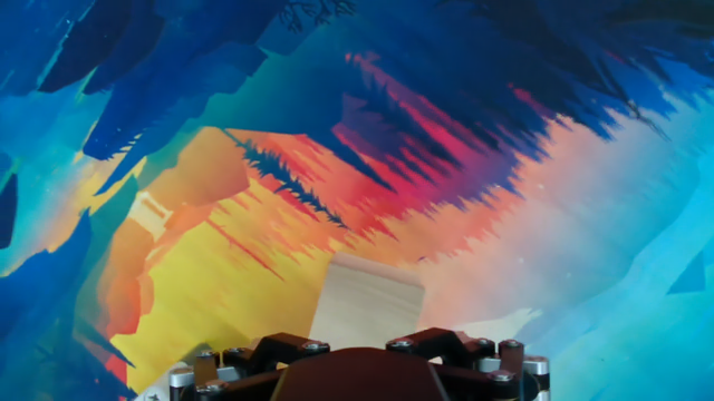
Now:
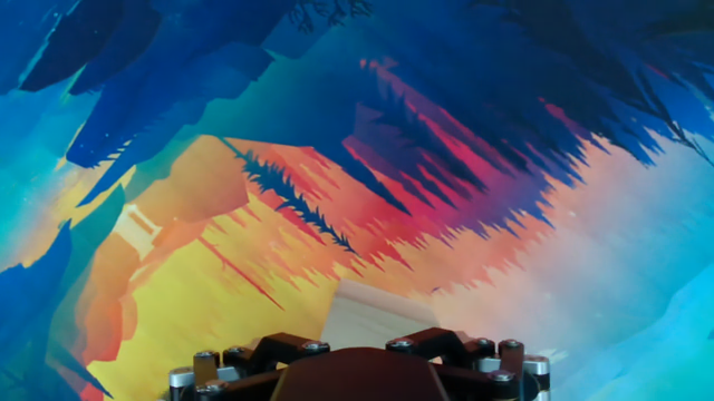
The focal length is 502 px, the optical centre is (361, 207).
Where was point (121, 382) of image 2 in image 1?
[142, 353]
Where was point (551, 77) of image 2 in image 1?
[519, 64]
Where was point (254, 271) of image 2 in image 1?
[257, 248]
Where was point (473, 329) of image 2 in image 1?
[455, 293]
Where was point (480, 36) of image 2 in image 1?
[453, 28]
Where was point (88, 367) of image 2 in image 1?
[112, 340]
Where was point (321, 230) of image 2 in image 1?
[316, 209]
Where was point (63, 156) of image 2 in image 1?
[79, 150]
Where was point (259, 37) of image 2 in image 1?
[253, 36]
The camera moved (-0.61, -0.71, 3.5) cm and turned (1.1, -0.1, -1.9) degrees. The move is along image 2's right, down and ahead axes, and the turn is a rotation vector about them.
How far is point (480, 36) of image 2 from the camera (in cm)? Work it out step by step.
Same point in image 1: (453, 28)
Lens distortion: small
Corrected for the turn = (453, 28) rotated by (-1.1, 0.1, 1.9) degrees = (459, 42)
Disparity in x = 459 - 480 = -21 px
Pixels from centre = 459 - 361 = 98 px
Depth = (focal length * move right - pixels from centre * move ahead) / disparity = (502 * (-0.61) - 98 * 3.5) / (-21) = (-306.22 - 343) / (-21) = -649.22 / (-21) = 30.9 cm
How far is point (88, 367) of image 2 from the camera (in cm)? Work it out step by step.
Same point in image 1: (112, 340)
Lens distortion: small
Corrected for the turn = (112, 340) rotated by (-1.1, 0.1, 1.9) degrees = (107, 342)
Disparity in y = 342 - 367 = -25 px
Pixels from centre = 342 - 207 = 135 px
Depth = (focal length * move down - pixels from centre * move ahead) / disparity = (502 * (-0.71) - 135 * 3.5) / (-25) = (-356.42 - 472.5) / (-25) = -828.92 / (-25) = 33.2 cm
